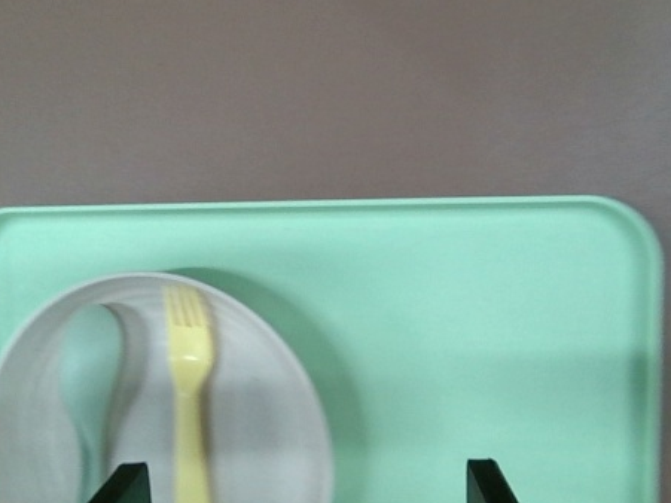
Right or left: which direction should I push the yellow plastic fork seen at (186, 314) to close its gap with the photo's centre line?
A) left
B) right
B
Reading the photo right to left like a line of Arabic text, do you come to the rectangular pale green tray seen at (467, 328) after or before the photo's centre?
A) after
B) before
B
